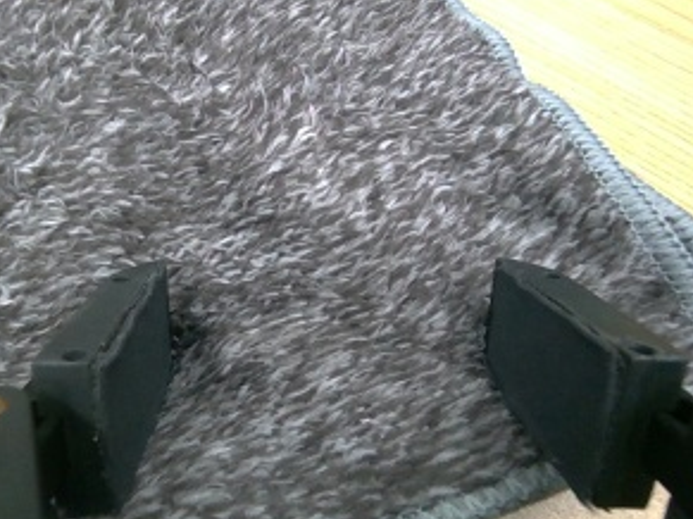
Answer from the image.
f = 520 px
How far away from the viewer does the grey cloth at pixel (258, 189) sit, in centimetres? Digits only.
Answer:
10.3
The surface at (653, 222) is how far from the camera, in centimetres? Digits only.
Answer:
9.9
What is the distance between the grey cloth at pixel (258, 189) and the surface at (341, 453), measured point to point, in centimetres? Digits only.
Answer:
5.2
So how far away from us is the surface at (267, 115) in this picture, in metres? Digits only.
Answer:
0.116
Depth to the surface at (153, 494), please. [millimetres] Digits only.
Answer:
75
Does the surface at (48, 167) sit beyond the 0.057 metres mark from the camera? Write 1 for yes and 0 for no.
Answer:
1
